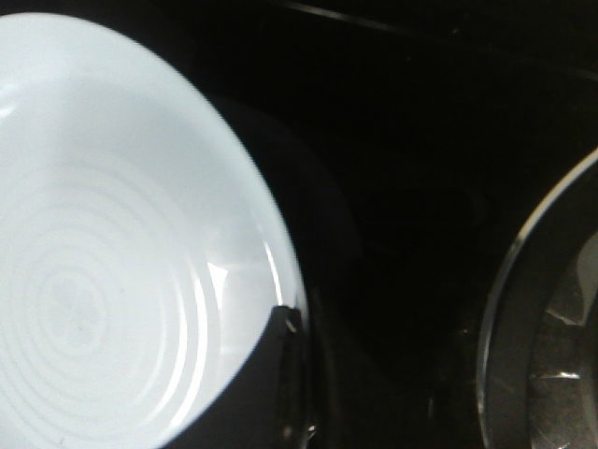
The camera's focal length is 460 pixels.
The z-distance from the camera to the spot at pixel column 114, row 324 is 14 centimeters.
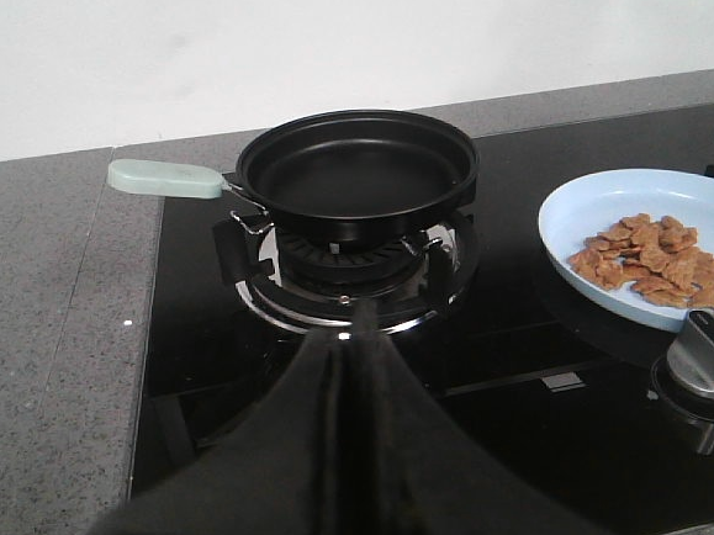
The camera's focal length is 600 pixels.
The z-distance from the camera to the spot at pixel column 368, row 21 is 62 centimeters.
